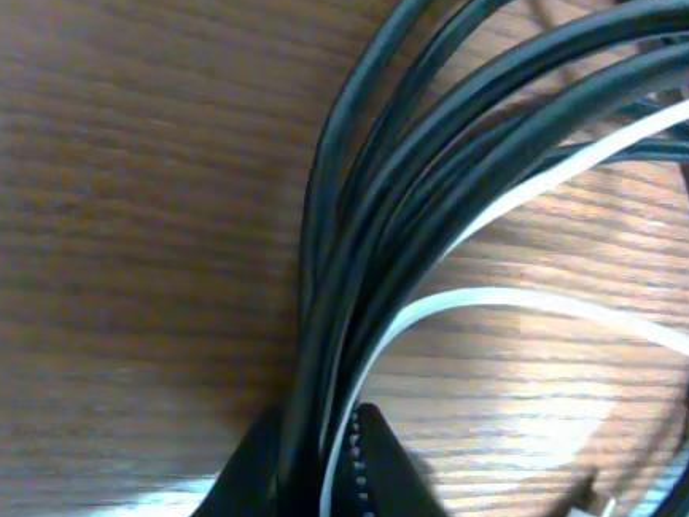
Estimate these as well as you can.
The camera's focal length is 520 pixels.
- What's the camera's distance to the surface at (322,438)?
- 8.6 cm.
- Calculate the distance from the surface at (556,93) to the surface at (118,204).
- 8.2 cm.
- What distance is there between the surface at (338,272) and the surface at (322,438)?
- 2.8 cm.
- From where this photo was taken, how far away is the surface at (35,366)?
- 7.9 cm.
